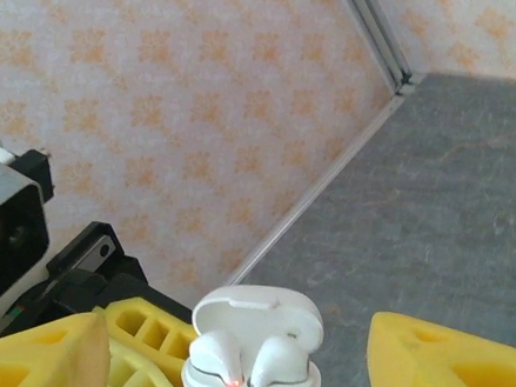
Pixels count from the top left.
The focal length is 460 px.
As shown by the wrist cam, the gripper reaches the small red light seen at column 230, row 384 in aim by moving down.
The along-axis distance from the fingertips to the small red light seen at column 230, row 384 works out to 0.029 m.
